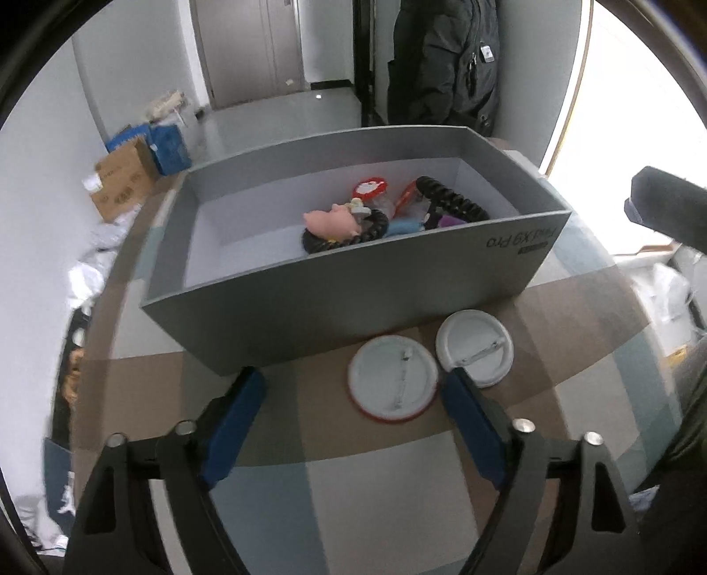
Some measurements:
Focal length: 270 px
**How wide is the red-rimmed badge, for grasping purposes? Measure in millimetres. Digits only.**
41

**Seen from the camera, which is farther off, the bench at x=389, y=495 or the red-rimmed badge?**
red-rimmed badge

**If you stretched a string from the bench straight to the red-rimmed badge at x=393, y=376, how long would it be? Measure in millimetres. Digits only.**
54

